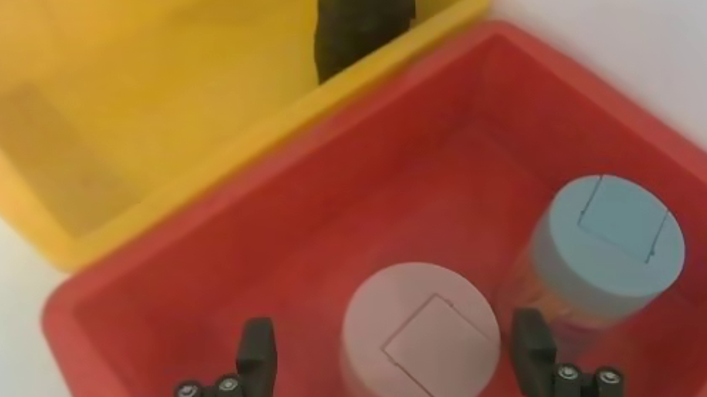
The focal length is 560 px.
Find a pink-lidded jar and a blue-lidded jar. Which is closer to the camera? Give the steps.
Pink-lidded jar: pixel (417, 337), depth ~ 17.3 cm
Blue-lidded jar: pixel (605, 241), depth ~ 19.5 cm
Depths: 17.3 < 19.5
Closer to the camera: pink-lidded jar
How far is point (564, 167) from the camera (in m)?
0.284
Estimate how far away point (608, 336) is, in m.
0.259
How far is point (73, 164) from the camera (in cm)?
29.3
